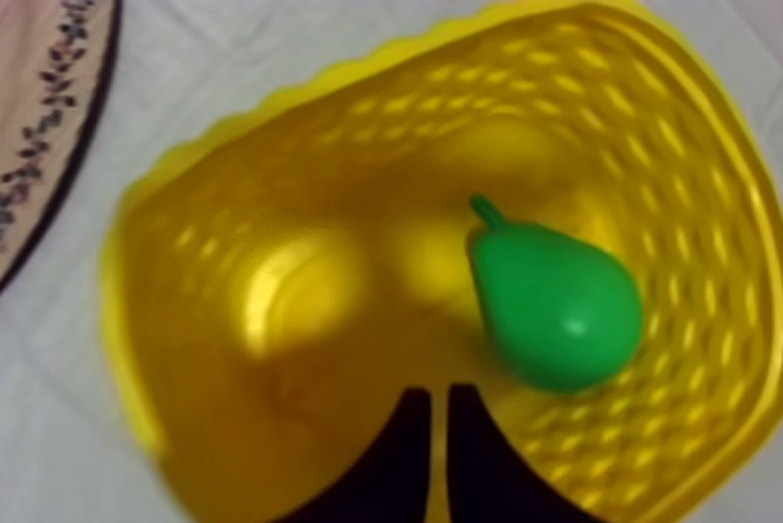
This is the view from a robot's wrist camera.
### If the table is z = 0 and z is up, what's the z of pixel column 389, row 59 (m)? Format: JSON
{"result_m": 0.106}

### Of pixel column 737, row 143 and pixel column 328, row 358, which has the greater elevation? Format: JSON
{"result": "pixel column 737, row 143"}

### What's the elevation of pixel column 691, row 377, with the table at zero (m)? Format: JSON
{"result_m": 0.049}

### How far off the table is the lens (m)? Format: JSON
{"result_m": 0.240}

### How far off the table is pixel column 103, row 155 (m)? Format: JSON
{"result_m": 0.000}

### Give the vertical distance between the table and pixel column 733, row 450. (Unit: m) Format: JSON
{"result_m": 0.086}

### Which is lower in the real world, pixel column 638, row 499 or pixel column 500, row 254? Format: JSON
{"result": "pixel column 500, row 254"}

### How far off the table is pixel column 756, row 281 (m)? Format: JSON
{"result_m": 0.081}

